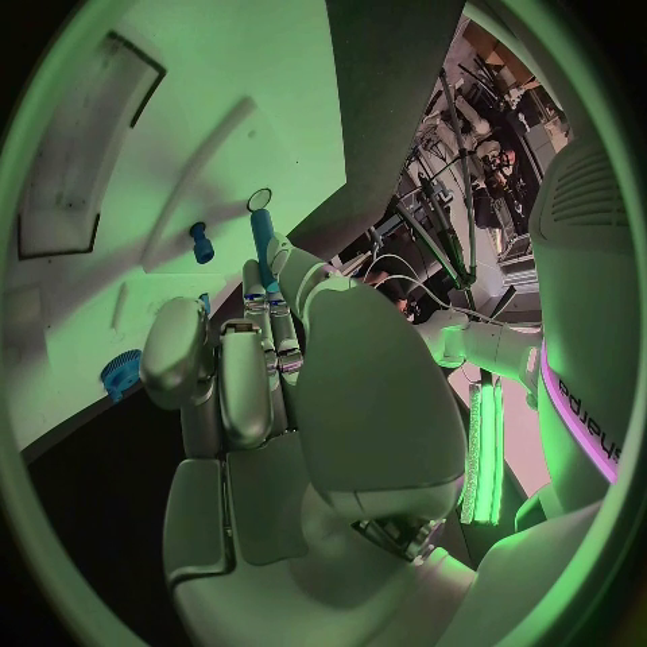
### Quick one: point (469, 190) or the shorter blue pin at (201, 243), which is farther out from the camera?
point (469, 190)

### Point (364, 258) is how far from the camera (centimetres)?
133.1 cm

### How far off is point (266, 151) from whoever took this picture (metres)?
0.092 m

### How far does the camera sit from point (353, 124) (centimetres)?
11.9 cm

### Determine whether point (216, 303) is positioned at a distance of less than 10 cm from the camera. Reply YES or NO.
NO

